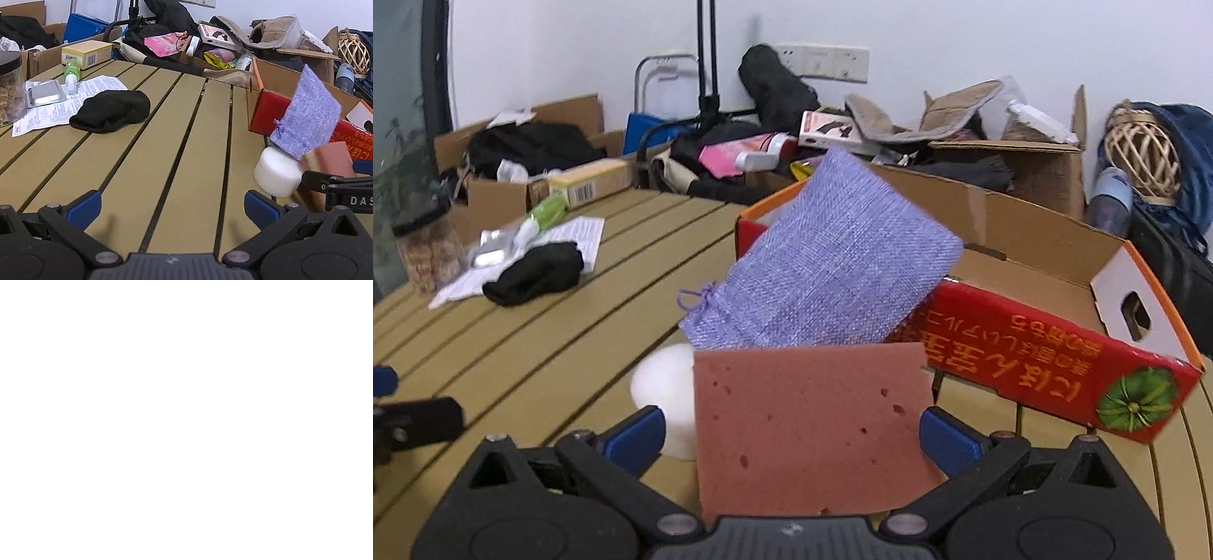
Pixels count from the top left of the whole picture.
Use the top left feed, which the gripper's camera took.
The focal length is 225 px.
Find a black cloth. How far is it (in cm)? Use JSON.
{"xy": [112, 111], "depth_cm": 29.4}
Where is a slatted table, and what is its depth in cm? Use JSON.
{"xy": [129, 151], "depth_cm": 26.5}
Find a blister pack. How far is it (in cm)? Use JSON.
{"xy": [44, 93], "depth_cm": 34.1}
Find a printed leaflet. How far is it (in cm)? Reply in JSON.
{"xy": [54, 106], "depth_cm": 32.0}
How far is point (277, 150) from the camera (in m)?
0.252
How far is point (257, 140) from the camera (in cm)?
32.5
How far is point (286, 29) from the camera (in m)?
0.619
